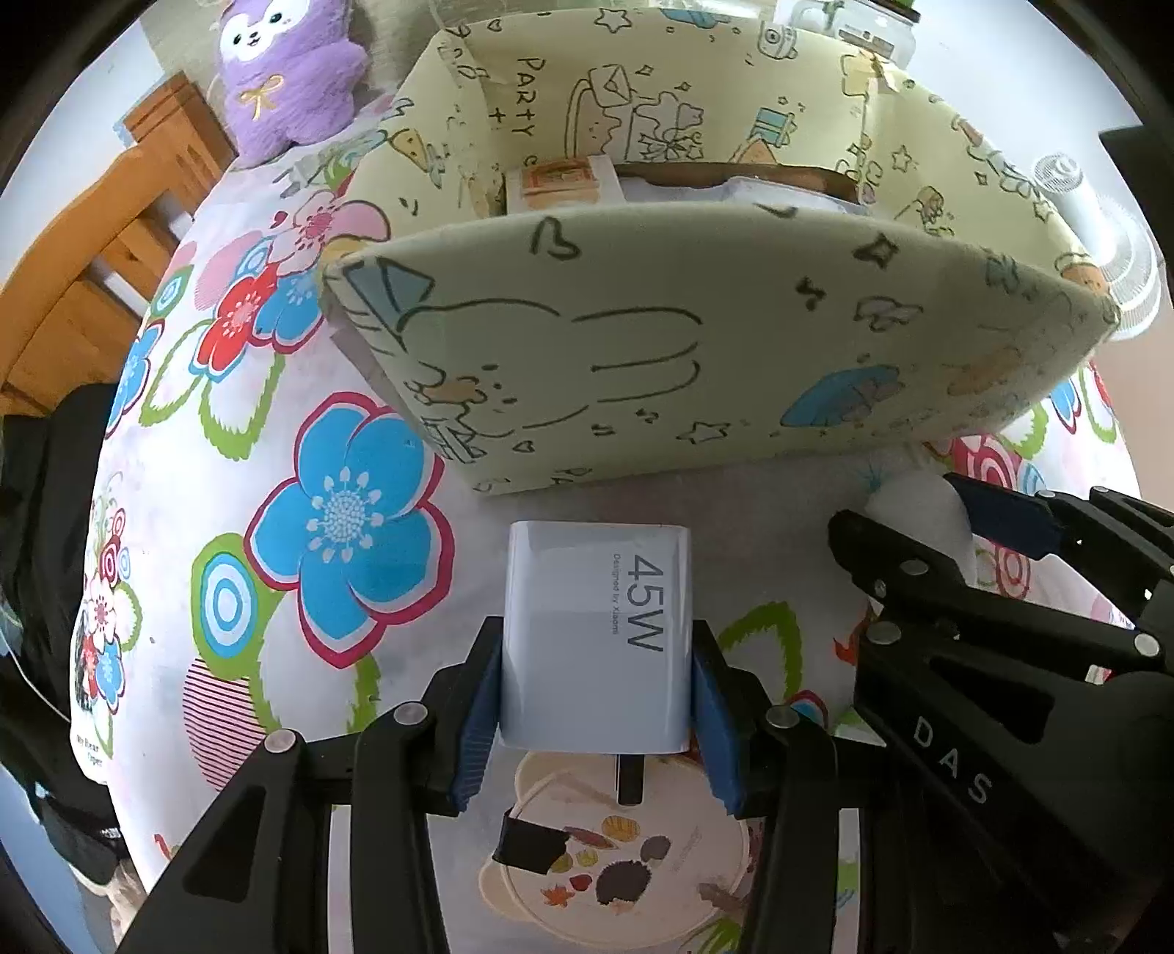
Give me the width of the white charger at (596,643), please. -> Around 4.3 centimeters across.
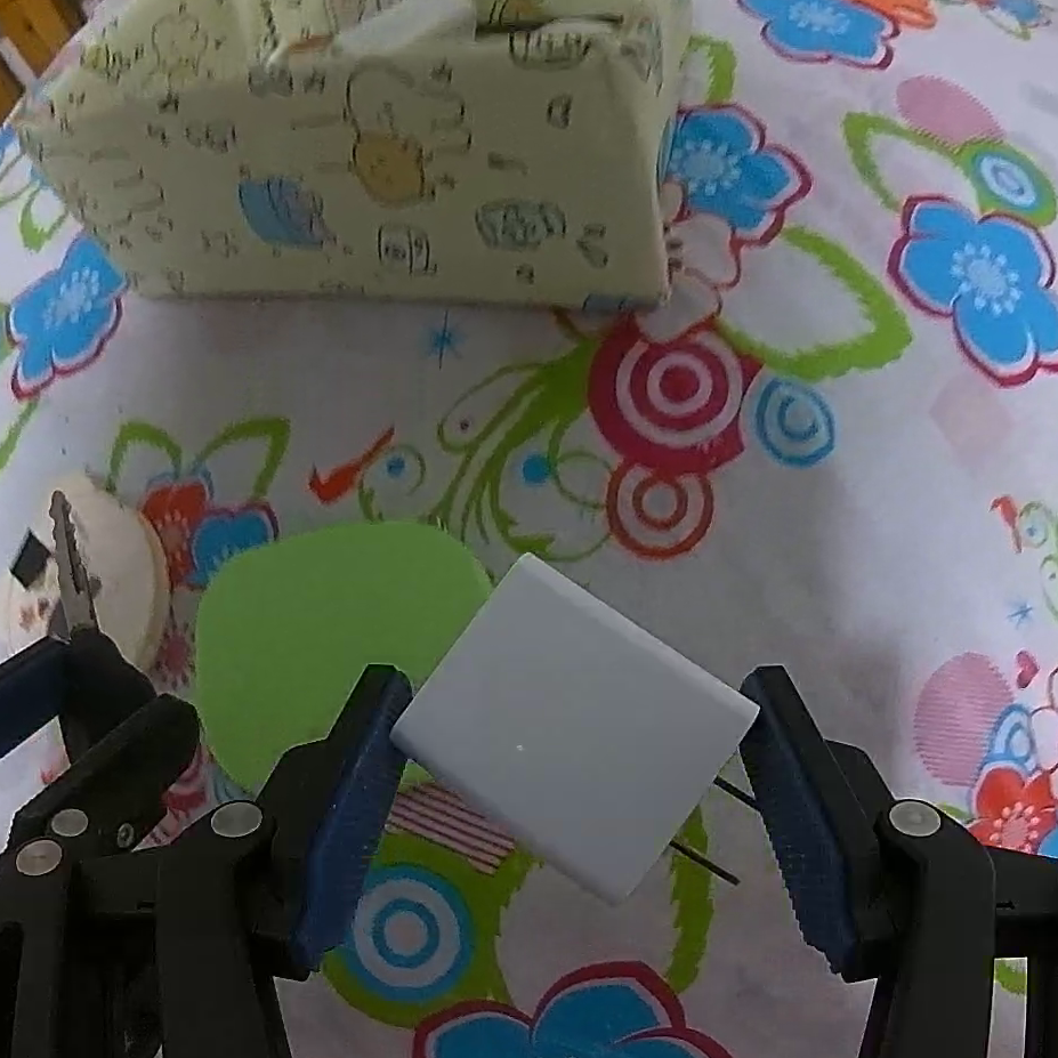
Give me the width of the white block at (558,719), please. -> Around 4.3 centimeters across.
